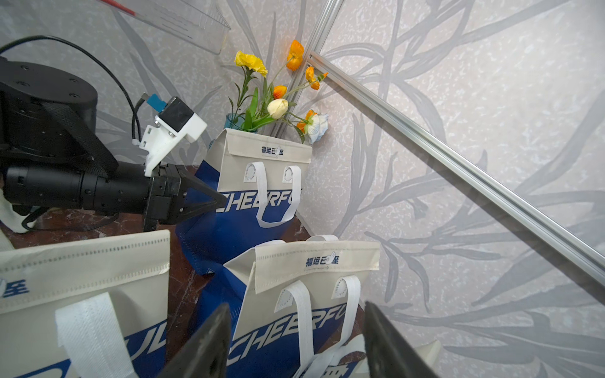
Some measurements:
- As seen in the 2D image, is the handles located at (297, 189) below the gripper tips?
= no
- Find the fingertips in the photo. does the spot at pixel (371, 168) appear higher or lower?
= higher
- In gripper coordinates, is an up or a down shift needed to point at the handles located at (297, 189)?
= down
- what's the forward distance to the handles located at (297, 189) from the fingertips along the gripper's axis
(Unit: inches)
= 12.2
